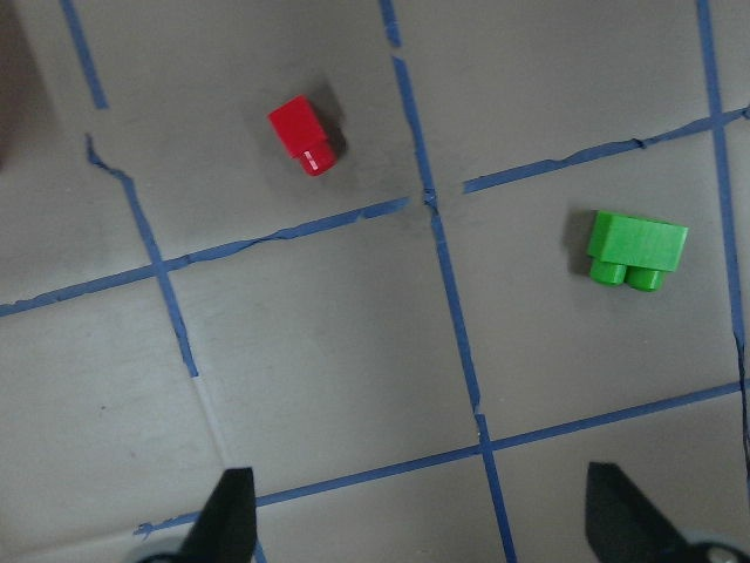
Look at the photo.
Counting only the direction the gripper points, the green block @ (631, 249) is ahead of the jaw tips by 0.278 metres.
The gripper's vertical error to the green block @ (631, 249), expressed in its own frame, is 0.053 metres up.
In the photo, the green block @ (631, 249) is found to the right of the gripper.
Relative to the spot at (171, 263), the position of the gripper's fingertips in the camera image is lower.
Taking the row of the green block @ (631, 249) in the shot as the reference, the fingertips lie below it.
